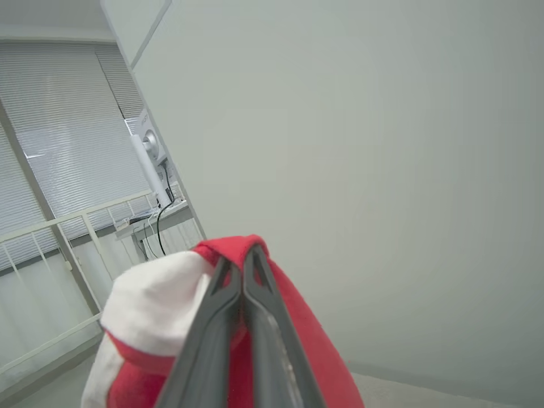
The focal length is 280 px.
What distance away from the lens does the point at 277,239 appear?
77.6 centimetres

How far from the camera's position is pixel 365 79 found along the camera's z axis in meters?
0.528

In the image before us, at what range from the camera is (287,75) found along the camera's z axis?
613mm

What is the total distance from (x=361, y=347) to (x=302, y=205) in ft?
1.282

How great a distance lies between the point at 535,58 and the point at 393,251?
356 millimetres

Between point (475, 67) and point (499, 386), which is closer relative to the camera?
point (475, 67)

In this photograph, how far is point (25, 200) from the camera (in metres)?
1.424

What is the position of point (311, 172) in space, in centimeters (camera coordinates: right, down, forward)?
(8.7, -7.0, 65.2)

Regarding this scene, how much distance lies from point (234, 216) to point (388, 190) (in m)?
0.451

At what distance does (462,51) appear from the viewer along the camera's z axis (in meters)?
0.440

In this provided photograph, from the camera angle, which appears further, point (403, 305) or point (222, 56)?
point (222, 56)

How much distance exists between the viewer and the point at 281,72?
61.8 centimetres

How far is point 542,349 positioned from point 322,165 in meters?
0.495

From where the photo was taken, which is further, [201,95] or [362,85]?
[201,95]

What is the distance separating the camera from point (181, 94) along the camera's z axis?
0.833 m

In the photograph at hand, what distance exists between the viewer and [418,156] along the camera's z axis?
51.5 centimetres

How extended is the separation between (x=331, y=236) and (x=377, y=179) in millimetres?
170

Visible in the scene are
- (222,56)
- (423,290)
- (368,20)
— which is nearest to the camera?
(368,20)

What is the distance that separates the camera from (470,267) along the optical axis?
51.2 cm

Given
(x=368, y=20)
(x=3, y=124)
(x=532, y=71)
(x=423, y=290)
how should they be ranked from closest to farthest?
1. (x=532, y=71)
2. (x=368, y=20)
3. (x=423, y=290)
4. (x=3, y=124)

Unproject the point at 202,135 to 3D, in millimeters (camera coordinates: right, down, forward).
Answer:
(-209, -205, 833)

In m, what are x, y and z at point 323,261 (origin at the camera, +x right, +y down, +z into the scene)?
(0.126, 0.143, 0.703)

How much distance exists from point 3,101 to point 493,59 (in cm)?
211.5
